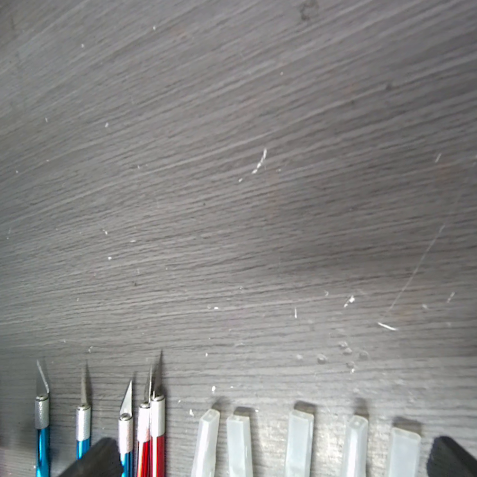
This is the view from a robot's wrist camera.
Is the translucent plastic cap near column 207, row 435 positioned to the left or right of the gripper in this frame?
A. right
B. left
B
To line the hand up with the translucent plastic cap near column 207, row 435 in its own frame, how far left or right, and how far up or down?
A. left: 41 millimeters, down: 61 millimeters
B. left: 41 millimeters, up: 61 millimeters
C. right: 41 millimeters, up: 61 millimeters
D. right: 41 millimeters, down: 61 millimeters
A
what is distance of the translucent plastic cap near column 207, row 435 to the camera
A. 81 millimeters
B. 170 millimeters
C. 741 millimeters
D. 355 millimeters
B
